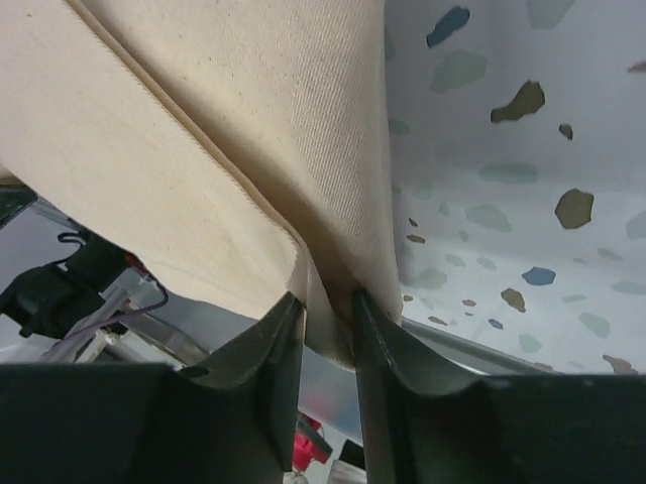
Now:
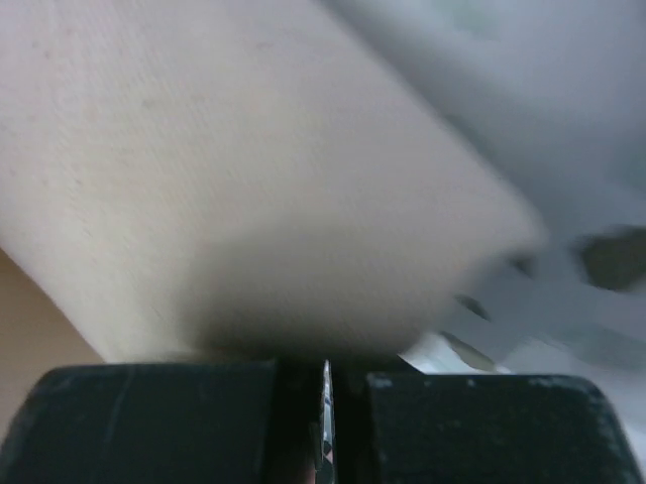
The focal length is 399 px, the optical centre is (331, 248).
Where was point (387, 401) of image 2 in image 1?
on the gripper
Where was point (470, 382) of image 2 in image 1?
on the gripper
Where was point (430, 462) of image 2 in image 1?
on the gripper
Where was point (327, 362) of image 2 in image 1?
on the gripper
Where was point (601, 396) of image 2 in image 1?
on the gripper
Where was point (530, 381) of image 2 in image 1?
on the gripper
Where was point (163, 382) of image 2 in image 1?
on the gripper
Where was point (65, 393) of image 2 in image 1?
on the gripper
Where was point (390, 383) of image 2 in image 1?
on the gripper
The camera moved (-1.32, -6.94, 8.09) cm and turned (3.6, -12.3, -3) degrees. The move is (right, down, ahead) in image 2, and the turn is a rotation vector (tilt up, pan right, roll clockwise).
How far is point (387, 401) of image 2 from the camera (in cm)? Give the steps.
In image 1: it moves with the camera, so can't triangulate
Estimated depth ~ 3.2 cm
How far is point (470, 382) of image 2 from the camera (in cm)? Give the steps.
In image 1: it moves with the camera, so can't triangulate
Estimated depth ~ 3.3 cm
